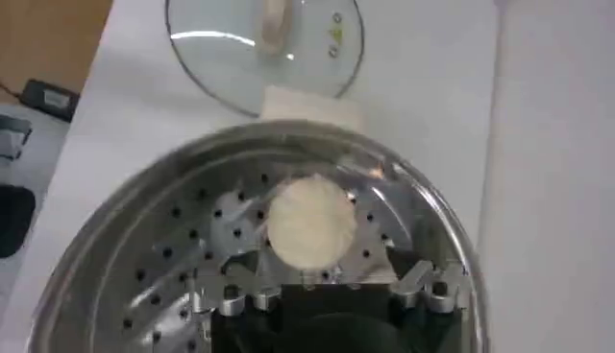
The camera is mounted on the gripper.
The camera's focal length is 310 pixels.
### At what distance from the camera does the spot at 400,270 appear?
16.2 centimetres

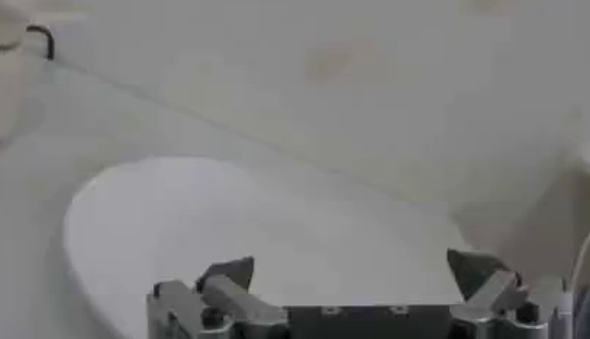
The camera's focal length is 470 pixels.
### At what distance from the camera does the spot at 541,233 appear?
71.0 centimetres

